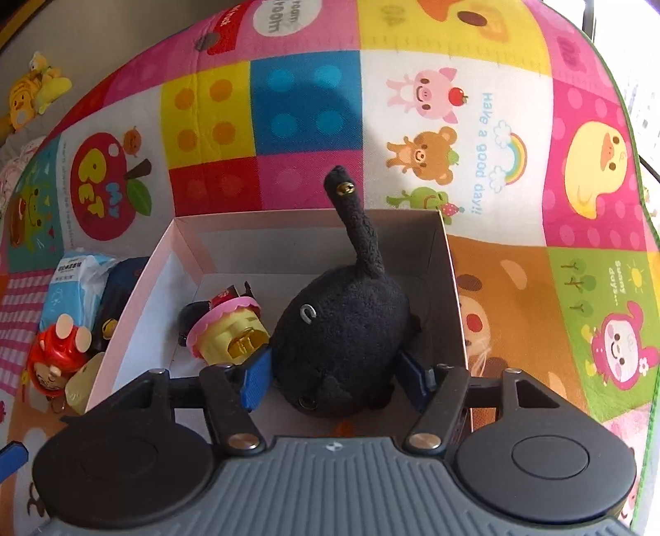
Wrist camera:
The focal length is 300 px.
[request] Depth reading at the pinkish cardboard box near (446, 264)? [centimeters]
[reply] 16.5
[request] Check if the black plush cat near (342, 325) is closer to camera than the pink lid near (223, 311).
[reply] yep
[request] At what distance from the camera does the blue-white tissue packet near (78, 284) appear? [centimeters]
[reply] 22.1
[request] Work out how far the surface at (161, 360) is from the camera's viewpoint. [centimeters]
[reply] 19.4
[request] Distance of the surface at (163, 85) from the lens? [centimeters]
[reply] 23.4
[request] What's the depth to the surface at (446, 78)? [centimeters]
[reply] 22.3
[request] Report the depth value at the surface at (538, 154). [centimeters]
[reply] 25.0
